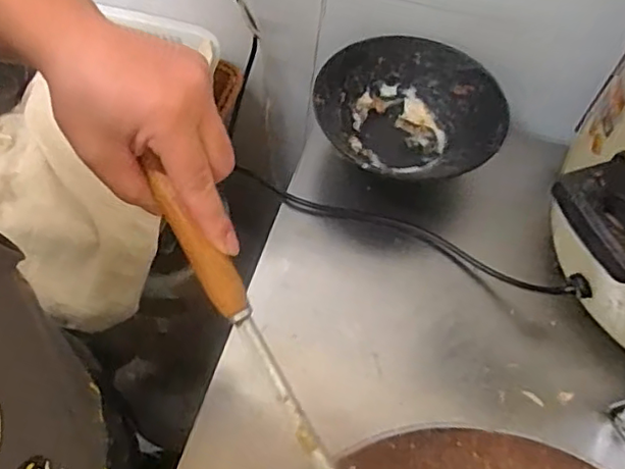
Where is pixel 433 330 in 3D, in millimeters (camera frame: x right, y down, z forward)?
(111, 90, 626)

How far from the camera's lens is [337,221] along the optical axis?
2.204ft

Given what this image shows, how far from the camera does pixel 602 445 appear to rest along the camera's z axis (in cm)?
59.7

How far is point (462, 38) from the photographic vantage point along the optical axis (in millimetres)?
701

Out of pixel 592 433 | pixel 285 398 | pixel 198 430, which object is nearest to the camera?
pixel 285 398

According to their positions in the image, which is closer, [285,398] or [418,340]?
[285,398]

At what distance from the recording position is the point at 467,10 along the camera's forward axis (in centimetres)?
68.2

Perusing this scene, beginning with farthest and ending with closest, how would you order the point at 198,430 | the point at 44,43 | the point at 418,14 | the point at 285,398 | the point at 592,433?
the point at 418,14, the point at 592,433, the point at 198,430, the point at 285,398, the point at 44,43

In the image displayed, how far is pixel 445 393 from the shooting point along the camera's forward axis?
60.2 cm

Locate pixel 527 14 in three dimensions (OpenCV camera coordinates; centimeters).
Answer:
(21.9, -23.0, 67.2)

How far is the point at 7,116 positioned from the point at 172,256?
0.965 ft

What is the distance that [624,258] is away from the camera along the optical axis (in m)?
0.453

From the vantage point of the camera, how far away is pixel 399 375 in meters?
0.600

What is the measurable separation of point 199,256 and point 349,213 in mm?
343

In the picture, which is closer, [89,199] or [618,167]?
[618,167]

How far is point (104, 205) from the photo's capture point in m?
0.609

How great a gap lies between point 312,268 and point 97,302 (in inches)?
8.74

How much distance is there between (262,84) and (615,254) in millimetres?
518

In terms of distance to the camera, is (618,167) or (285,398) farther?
(618,167)

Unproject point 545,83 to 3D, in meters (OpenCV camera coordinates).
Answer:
(0.245, -0.165, 0.704)

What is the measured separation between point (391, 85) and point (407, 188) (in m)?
0.135

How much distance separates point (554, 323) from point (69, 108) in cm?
49.5

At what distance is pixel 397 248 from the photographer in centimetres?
66.5
